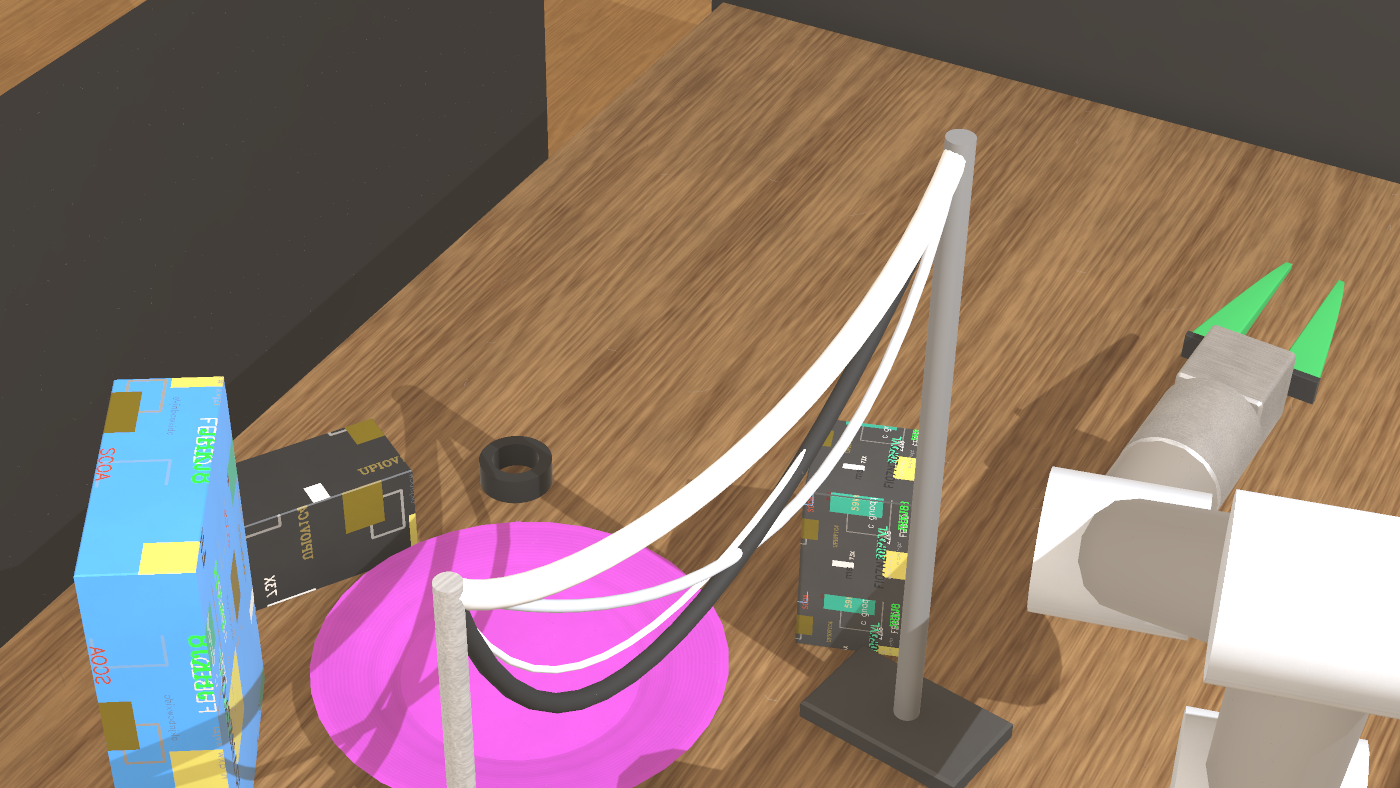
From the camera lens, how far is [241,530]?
4.580ft

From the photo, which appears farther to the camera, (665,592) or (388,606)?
(388,606)

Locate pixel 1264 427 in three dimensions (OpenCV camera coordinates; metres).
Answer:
(0.349, 0.021, 1.467)

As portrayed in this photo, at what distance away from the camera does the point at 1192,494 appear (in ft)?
4.415

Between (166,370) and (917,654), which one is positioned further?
(166,370)

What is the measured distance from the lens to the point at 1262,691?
1.016m

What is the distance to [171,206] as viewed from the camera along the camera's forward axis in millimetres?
1879

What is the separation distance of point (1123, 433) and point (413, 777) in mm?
590

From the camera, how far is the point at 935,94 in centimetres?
206.9

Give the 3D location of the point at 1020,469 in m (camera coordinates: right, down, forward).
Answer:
(0.224, 0.053, 1.662)

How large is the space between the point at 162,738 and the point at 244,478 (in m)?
0.281

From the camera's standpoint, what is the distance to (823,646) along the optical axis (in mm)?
1516

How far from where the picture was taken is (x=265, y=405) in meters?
2.093

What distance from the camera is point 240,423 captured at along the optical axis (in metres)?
2.065

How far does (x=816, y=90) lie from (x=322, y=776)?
880 millimetres

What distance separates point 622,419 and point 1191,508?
1.870 ft

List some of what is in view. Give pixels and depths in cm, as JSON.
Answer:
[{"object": "plate", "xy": [513, 742], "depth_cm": 144.1}]

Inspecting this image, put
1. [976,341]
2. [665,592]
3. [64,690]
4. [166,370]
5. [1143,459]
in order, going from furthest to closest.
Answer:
[166,370]
[976,341]
[64,690]
[1143,459]
[665,592]
